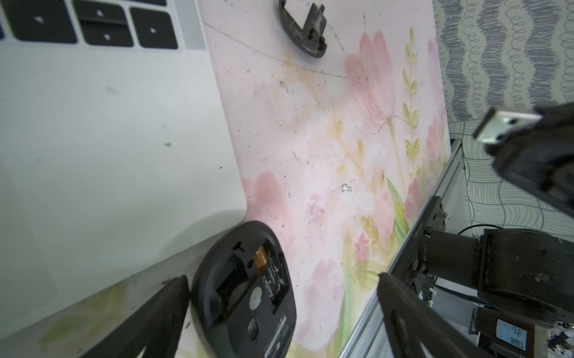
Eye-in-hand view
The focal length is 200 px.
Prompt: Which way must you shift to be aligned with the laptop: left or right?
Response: left

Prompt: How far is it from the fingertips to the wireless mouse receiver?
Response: My estimate: 2.2 cm.

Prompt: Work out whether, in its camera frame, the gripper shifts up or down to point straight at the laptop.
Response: Up, in its own frame.

